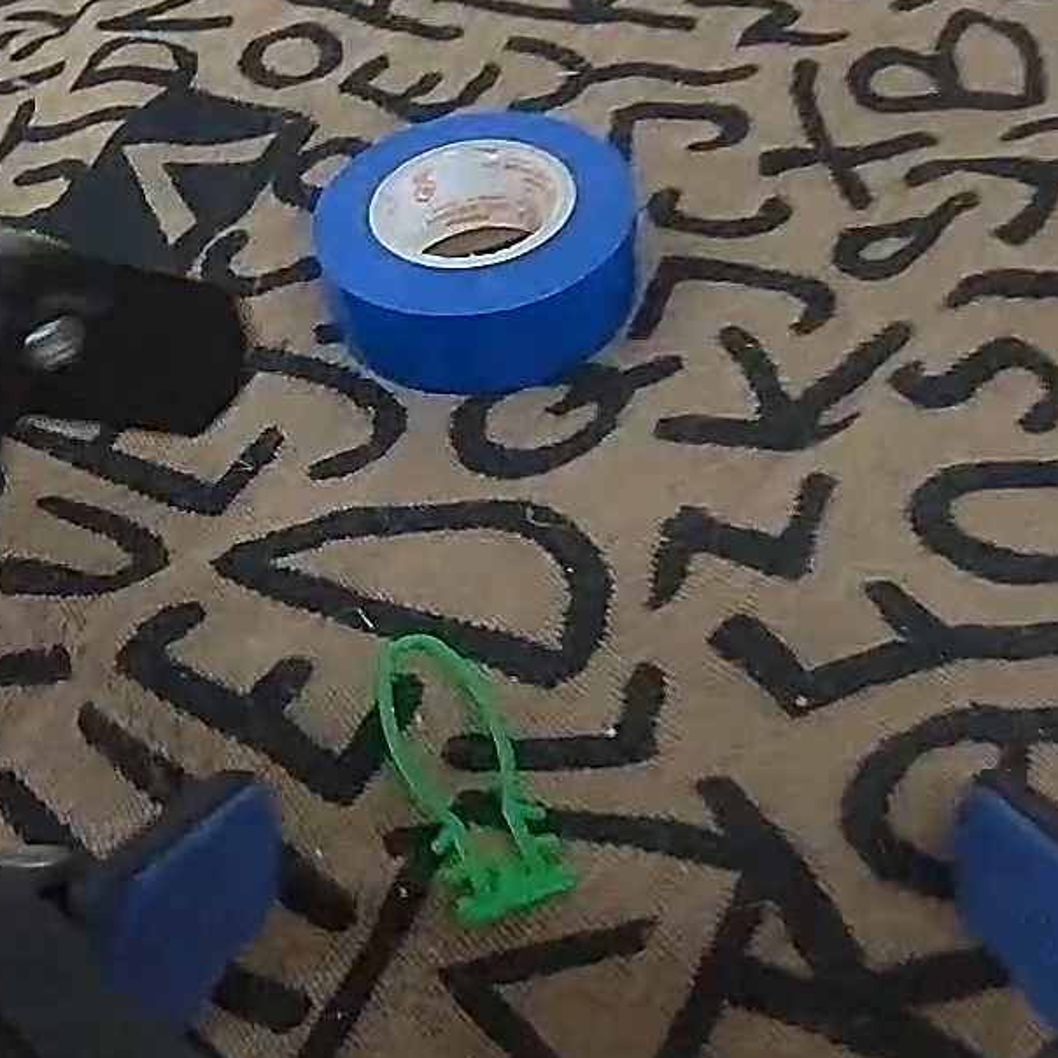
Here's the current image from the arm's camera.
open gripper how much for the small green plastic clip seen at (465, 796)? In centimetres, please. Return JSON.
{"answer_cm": 1.6}

